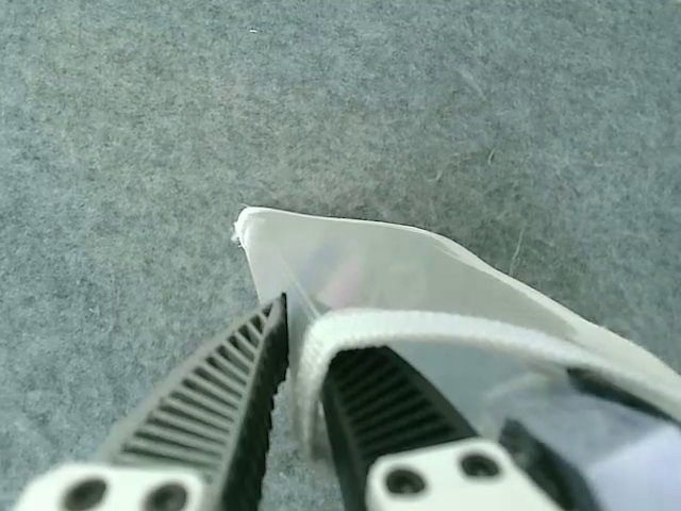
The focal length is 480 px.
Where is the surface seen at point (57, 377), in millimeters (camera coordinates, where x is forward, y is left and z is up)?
(283, 166, -68)

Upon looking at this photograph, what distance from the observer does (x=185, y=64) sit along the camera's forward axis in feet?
1.096

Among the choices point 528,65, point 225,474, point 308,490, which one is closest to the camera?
point 225,474

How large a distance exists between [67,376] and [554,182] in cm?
34.3

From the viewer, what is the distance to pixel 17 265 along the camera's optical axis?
29.3 cm

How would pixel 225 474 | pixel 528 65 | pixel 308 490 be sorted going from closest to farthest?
pixel 225 474, pixel 308 490, pixel 528 65

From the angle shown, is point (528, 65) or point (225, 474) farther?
point (528, 65)

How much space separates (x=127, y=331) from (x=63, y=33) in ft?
0.692

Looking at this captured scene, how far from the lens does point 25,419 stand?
27.7cm

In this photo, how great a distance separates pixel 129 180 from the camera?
12.27 inches

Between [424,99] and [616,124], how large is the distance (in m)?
0.147

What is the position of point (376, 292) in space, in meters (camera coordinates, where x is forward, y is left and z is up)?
(0.281, -0.021, -0.018)

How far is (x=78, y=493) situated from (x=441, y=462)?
2.21 inches

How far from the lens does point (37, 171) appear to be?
306mm

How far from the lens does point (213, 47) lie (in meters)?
0.340

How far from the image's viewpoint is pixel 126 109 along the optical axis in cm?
32.2

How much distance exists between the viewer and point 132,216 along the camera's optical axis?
1.006 feet

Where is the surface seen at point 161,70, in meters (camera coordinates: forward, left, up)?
(0.331, 0.123, 0.131)

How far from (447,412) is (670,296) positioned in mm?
321

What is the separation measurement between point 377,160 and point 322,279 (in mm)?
104

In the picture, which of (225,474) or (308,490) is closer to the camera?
(225,474)

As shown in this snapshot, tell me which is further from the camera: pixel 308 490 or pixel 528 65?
pixel 528 65

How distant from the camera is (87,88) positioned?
1.057 feet
